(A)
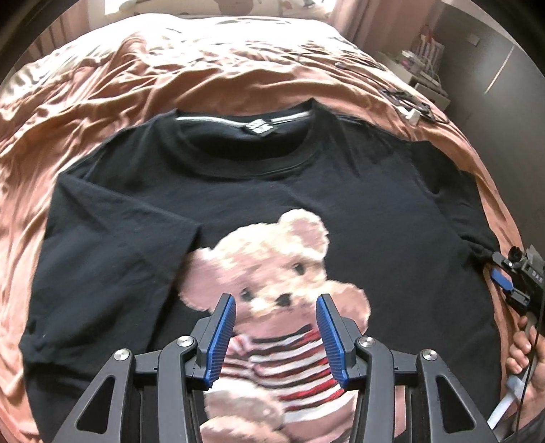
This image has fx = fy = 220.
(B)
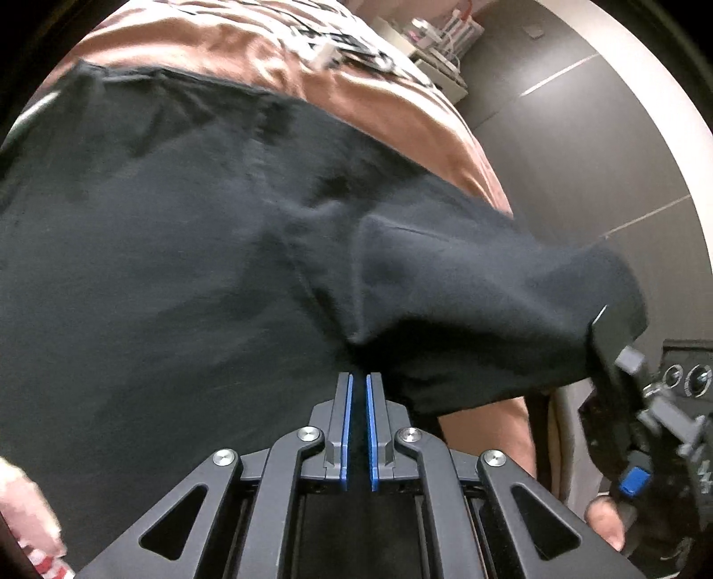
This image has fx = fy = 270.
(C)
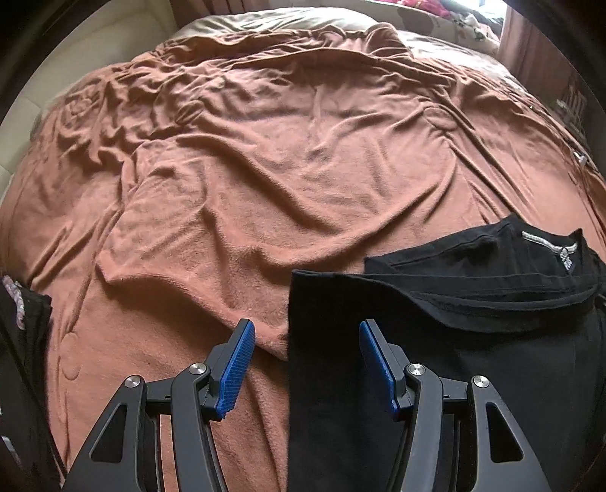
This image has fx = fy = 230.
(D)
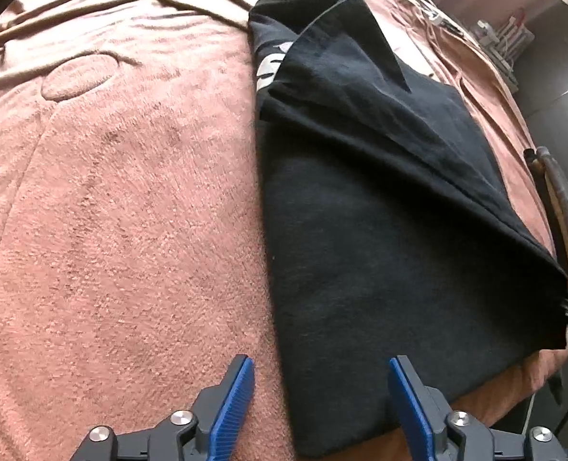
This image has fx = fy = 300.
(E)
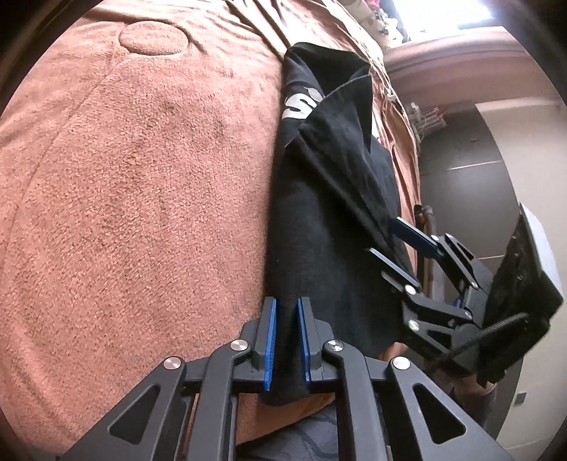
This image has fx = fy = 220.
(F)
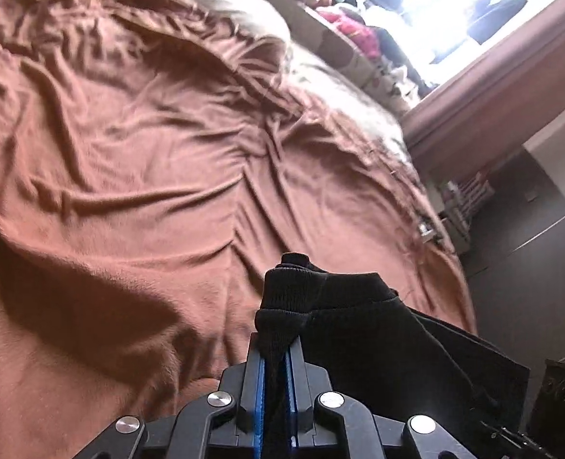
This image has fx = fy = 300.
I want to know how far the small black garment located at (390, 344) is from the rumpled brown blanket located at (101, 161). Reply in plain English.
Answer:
Just about 299 mm.
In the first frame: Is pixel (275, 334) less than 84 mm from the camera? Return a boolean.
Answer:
false
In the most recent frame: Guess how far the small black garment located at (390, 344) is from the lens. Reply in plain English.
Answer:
The small black garment located at (390, 344) sits about 140 mm away.
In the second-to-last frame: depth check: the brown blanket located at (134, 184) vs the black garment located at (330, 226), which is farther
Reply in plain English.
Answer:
Farther: the black garment
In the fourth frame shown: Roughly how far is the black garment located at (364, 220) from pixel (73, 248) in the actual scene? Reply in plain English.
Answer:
Straight line: 138 mm.
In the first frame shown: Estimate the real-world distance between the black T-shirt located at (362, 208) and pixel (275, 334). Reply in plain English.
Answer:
The distance is about 157 mm.
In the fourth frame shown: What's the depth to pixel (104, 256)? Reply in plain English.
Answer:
111 mm, roughly.
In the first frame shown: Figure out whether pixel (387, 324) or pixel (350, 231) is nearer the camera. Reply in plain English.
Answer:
Pixel (387, 324) is nearer the lens.
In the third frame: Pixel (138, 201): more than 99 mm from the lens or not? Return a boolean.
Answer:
true
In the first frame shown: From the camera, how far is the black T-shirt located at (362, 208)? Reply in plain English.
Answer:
It's roughly 226 mm from the lens.
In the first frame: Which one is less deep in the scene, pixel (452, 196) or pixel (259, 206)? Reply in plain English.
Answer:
Pixel (259, 206), I think.
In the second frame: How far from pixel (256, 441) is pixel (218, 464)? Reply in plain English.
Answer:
Estimated: 45 mm.
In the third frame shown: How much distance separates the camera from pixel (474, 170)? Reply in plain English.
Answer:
It's roughly 208 mm from the lens.
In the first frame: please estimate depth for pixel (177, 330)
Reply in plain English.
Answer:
That's 138 mm.
